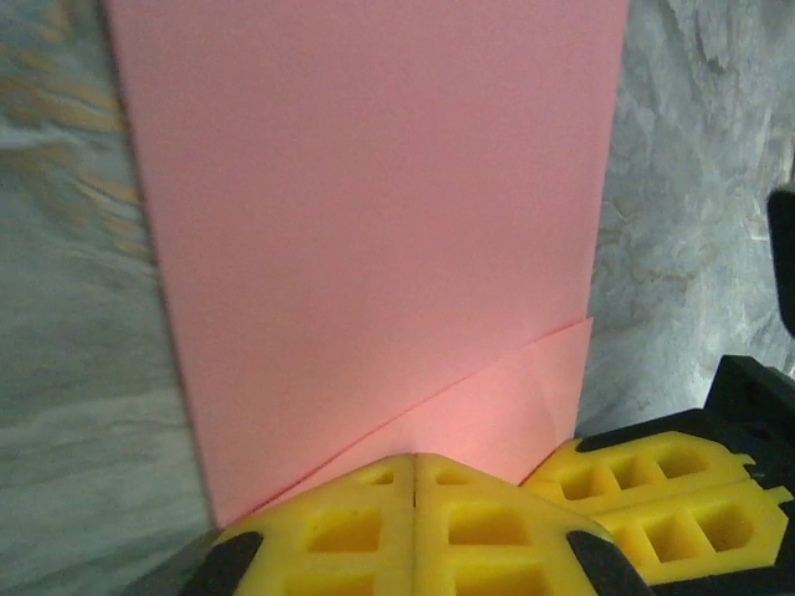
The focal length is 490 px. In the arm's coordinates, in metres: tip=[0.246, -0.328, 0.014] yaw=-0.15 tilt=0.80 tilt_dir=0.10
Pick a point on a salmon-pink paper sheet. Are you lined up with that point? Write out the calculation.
Salmon-pink paper sheet: pixel (370, 174)
Going straight down, the gripper lands at: (404, 478)
Gap right in the picture ≈ -0.009 m
Gap up in the picture ≈ 0.056 m
Picture right, in the arm's axes = (cos(yaw), sin(yaw)) = (cos(-0.15), sin(-0.15)) = (0.989, -0.149)
Picture up, in the arm's axes = (-sin(yaw), cos(yaw)) = (0.149, 0.989)
Move = gap right × picture right + gap up × picture up = -0.009 × (0.989, -0.149) + 0.056 × (0.149, 0.989) = (-0.001, 0.057) m
Target = tip + move = (0.246, -0.328) + (-0.001, 0.057) = (0.245, -0.271) m
Distance to move = √((-0.001)² + 0.057²) = 0.057 m
Lined up (within 0.02 m)? 0.057 ≥ 0.02, so no
